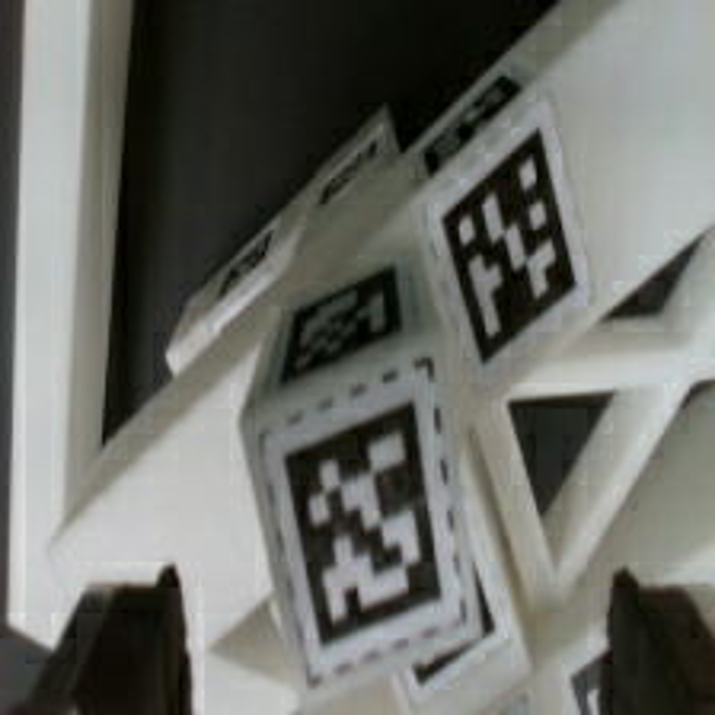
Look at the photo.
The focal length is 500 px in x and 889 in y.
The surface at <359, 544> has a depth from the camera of 7.4 cm.
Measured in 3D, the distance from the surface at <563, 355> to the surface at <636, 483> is 3.2 cm.
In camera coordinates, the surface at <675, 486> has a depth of 11.7 cm.
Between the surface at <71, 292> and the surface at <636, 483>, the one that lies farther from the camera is the surface at <71, 292>.
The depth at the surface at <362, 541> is 7.4 cm.
